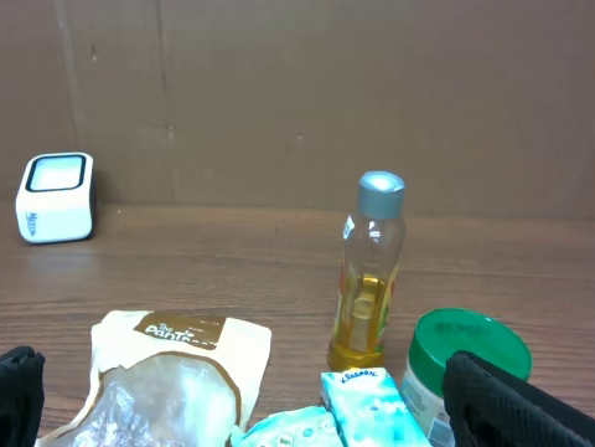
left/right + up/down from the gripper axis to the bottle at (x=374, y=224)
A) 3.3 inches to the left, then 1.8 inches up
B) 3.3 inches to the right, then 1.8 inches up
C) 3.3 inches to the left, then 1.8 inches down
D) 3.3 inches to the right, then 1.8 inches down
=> D)
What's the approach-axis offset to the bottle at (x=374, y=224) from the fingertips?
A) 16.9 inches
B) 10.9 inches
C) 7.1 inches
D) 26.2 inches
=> C)
